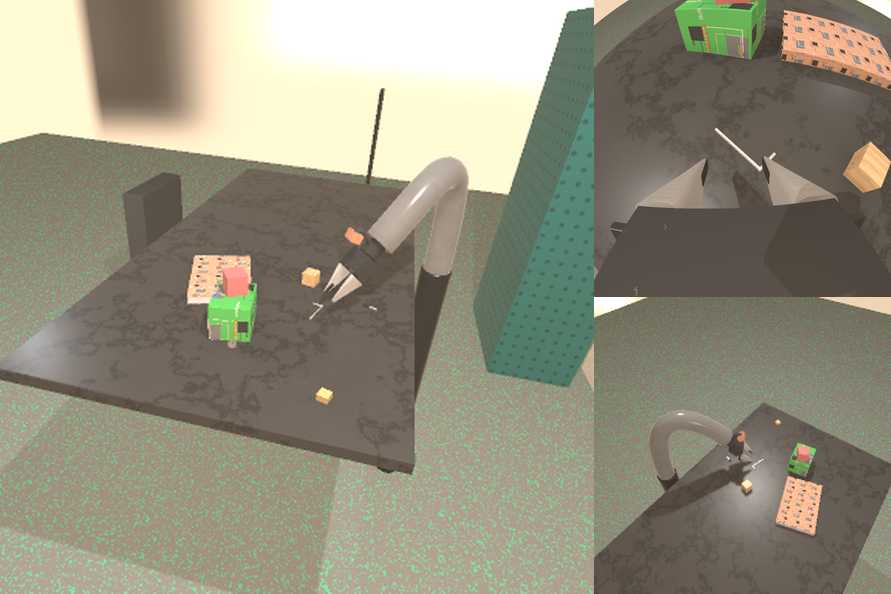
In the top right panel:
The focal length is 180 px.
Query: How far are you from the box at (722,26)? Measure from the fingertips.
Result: About 19.1 centimeters
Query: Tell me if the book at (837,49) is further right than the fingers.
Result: Yep
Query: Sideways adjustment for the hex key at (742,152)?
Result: Right by 0.8 centimeters
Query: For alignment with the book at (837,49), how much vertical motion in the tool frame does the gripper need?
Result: Up by 13.6 centimeters
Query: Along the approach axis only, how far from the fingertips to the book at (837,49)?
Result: About 13.6 centimeters
